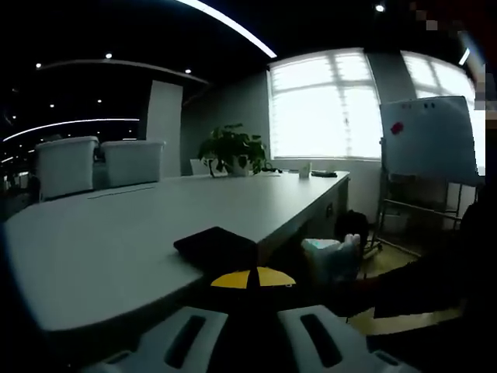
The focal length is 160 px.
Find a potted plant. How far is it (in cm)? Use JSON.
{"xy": [235, 151], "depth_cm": 93.4}
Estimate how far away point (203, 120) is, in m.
3.733
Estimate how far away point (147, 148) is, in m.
0.763
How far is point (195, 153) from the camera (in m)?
3.999
